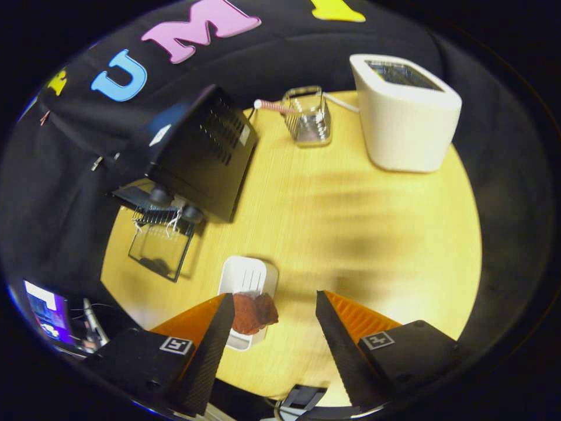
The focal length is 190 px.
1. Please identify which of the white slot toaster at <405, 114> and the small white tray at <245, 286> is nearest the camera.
the white slot toaster
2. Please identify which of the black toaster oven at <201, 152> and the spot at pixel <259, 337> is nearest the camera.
the spot at pixel <259, 337>
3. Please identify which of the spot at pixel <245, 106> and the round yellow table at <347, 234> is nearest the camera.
the round yellow table at <347, 234>
